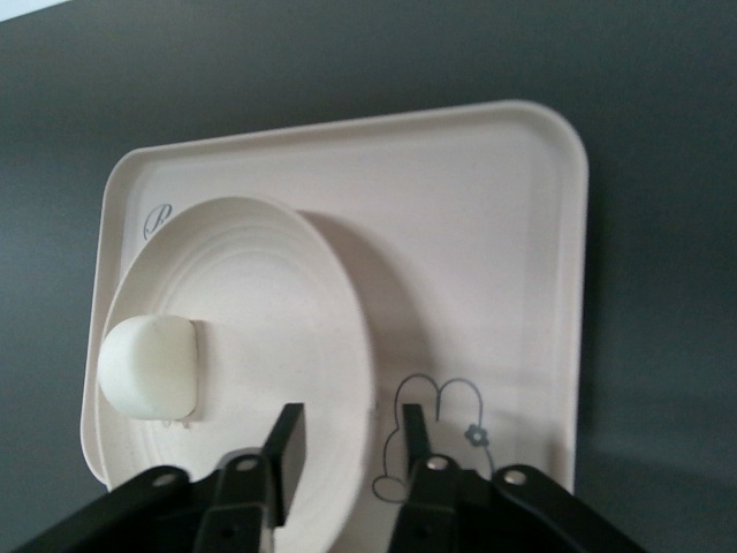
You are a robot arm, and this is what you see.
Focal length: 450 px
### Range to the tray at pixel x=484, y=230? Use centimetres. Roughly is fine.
20 cm

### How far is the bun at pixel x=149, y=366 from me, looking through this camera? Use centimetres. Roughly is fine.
23 cm

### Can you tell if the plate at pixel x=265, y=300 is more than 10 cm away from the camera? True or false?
True

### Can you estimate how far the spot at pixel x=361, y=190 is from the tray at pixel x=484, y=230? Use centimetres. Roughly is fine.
7 cm

